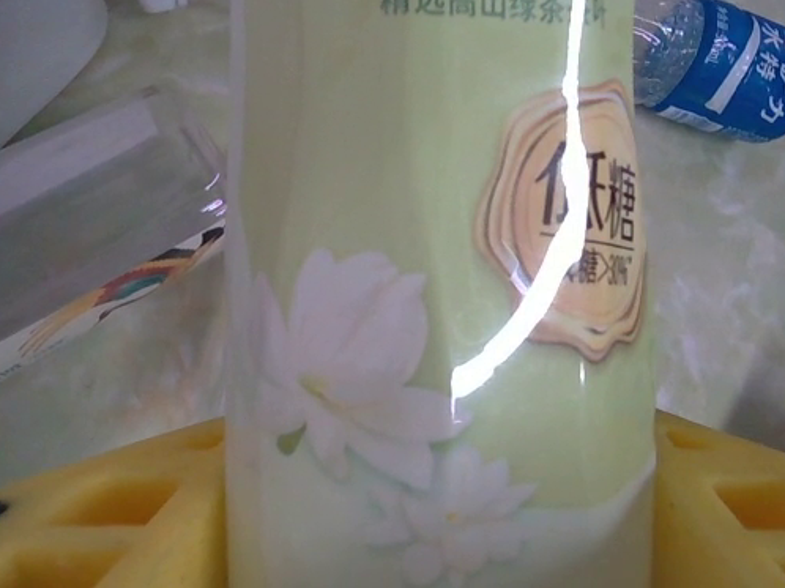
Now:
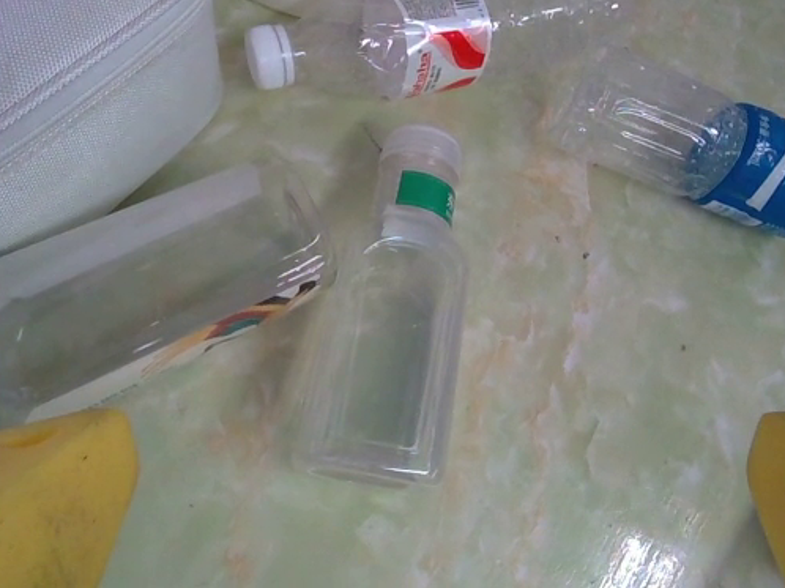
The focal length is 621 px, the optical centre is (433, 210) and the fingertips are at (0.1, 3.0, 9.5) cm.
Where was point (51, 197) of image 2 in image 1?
out of view
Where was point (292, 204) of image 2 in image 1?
[190, 142]
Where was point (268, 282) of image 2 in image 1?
[159, 235]
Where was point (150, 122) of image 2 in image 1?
[7, 55]
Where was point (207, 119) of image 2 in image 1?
[91, 50]
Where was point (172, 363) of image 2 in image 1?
[60, 336]
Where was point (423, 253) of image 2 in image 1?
[343, 183]
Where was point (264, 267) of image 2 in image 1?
[156, 217]
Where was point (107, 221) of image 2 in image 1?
out of view
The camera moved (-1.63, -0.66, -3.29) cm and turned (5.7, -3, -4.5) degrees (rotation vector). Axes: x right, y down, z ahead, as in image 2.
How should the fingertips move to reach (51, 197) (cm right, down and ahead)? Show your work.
In image 1: out of view, so can't triangulate
Depth ≈ 24.5 cm
Right of the camera ≈ -15.3 cm
Down from the camera ≈ -0.5 cm
Offset = (right, down, depth) - fingertips = (-15.3, -0.5, 24.5) - (0.1, 3.0, 9.5) = (-15.4, -3.5, 15.0) cm
Between the fingers? no
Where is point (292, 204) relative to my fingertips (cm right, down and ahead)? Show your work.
In image 1: (190, 142)
Lens distortion: small
With the camera's turn undone = (190, 142) rotated by (-5.7, 3, 4.5) degrees = (232, 188)
Parallax in x = 232 - 292 = -60 px
Pixels from centre = 232 - 433 = -201 px
Depth = (focal length * move right - pixels from centre * move ahead) / parallax = (621 * (-1.63) - (-201) * (-3.29)) / (-60) = (-1012.23 - 661.29) / (-60) = -1673.52 / (-60) = 27.9 cm
Right of the camera = (x - centre x) * depth / focal length = (292 - 433) * 27.9 / 621 = -6.3 cm
Down from the camera = (y - centre y) * depth / focal length = (204 - 210) * 27.9 / 621 = -0.3 cm
Offset = (right, down, depth) - fingertips = (-6.3, -0.3, 27.9) - (0.1, 3.0, 9.5) = (-6.4, -3.3, 18.4) cm
Between the fingers? no
